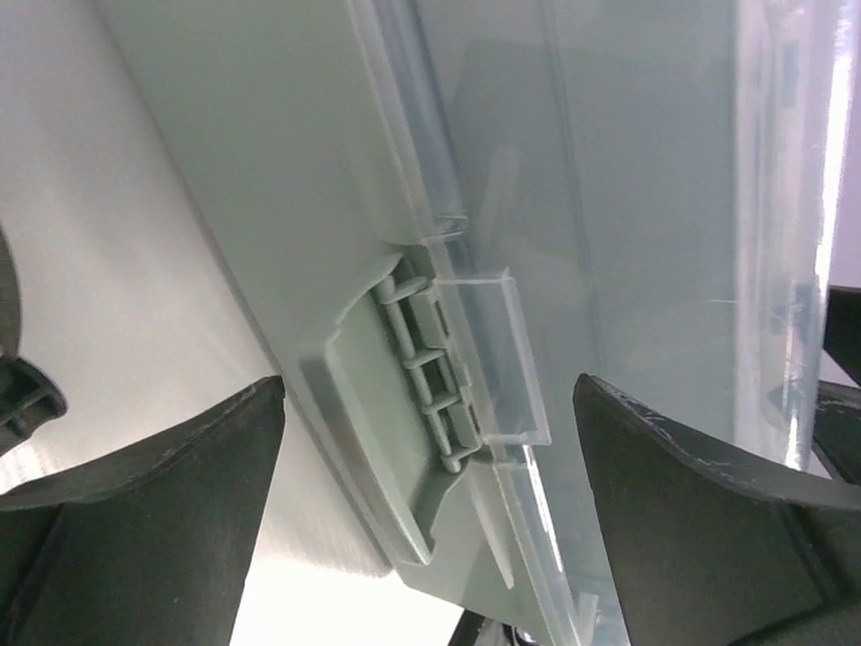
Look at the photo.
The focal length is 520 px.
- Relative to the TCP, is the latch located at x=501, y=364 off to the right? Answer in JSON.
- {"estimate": true}
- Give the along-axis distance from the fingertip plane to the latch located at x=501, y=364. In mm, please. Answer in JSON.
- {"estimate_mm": 17}
